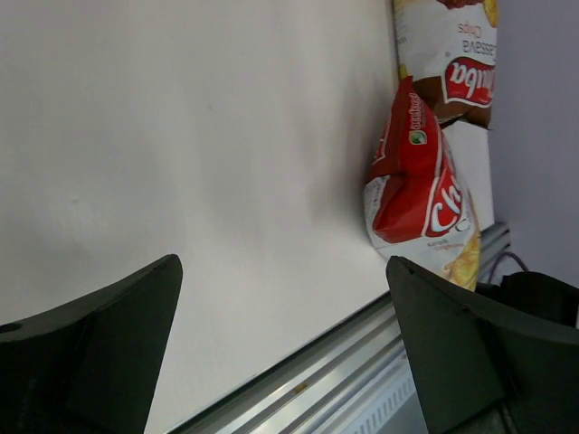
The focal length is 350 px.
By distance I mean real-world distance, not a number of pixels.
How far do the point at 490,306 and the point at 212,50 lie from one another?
24.8 centimetres

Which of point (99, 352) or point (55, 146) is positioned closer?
point (99, 352)

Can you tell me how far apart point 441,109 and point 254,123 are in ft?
0.790

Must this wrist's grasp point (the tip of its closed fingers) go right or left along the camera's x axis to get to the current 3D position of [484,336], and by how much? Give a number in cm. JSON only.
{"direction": "right", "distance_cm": 4.6}

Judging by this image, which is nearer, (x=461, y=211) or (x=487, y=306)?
(x=487, y=306)

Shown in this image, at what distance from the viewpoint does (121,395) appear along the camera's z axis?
96mm

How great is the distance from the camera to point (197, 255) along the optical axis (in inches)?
9.88

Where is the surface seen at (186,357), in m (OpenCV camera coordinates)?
(-0.073, 0.096, 0.245)

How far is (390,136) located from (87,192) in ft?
0.890

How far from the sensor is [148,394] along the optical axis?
11.5 cm

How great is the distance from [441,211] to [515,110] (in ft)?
1.614

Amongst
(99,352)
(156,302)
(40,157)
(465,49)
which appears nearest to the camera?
(99,352)

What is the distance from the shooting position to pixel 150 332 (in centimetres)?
11.5

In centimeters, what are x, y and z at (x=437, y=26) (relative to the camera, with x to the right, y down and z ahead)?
(16.3, -21.6, 38.9)

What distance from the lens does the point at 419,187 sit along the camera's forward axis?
31.3 cm

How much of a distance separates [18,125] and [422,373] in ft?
0.723

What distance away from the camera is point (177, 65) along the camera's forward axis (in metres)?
0.240

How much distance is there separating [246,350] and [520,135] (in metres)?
0.669

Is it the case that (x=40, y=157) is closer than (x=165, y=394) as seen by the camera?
Yes

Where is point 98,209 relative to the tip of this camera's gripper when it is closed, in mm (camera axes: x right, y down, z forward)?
(-112, -26, 58)

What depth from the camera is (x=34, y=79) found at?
0.610 feet

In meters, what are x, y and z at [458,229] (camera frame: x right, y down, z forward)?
(0.165, 0.009, 0.345)

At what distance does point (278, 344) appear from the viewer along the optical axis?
30.2 centimetres

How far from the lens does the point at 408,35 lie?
40.5 centimetres

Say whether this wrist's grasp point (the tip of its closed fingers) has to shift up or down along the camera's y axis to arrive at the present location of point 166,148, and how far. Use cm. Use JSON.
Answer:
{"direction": "up", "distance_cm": 6.7}

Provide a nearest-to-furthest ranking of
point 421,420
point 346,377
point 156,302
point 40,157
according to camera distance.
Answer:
point 156,302
point 40,157
point 346,377
point 421,420

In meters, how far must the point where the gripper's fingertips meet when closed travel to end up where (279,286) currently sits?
0.158
